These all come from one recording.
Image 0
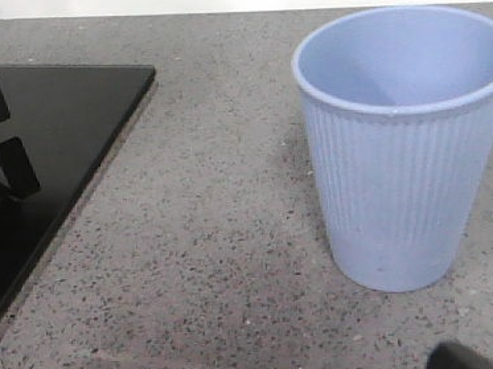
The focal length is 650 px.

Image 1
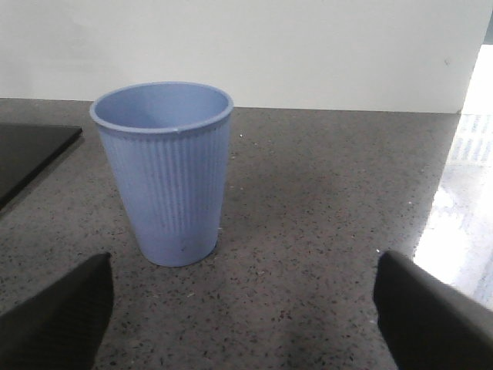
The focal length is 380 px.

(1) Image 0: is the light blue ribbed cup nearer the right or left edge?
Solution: right
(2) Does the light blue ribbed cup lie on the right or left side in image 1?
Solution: left
